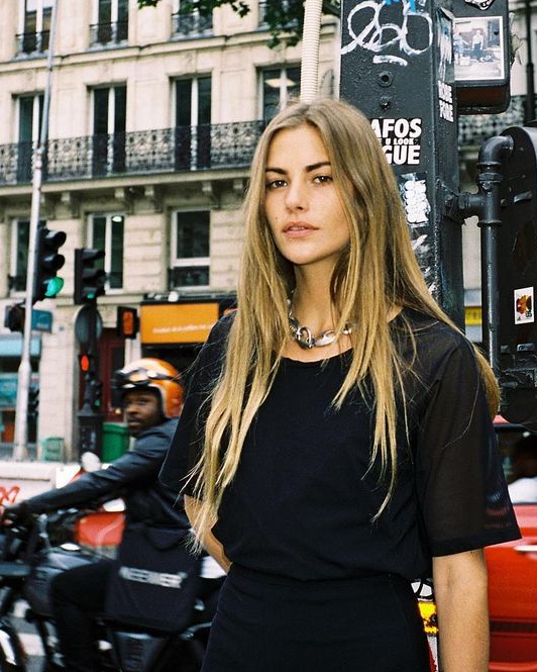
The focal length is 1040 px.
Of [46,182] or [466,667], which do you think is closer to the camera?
[466,667]

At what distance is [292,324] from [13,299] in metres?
26.6

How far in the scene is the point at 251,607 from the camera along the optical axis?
178cm

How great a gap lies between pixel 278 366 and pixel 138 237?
25082 millimetres

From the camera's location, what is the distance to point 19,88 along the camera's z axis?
28634 millimetres

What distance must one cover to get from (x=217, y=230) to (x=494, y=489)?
2428cm

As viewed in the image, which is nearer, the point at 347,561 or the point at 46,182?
the point at 347,561

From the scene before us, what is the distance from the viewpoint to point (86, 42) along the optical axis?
27817mm

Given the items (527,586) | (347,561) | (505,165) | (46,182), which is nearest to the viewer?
(347,561)

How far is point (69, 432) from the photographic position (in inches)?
1040

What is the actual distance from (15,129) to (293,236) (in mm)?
28364

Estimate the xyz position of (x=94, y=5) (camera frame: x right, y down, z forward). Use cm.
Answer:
(-470, -891, 2793)

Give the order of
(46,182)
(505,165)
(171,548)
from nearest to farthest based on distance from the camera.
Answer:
(505,165), (171,548), (46,182)

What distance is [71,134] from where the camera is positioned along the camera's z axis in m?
27.8

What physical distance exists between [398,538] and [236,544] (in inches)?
11.2

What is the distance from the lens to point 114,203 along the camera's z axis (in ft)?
89.3

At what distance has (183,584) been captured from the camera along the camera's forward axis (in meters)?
4.20

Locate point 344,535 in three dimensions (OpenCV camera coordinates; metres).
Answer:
(0.13, 0.33, 1.72)

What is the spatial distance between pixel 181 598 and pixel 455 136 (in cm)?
227

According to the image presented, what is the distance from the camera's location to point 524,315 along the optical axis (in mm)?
2559

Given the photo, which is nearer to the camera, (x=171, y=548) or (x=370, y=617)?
(x=370, y=617)

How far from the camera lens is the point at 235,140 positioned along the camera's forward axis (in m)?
25.7

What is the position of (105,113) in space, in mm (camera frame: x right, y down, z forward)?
(-4366, -5948, 27797)
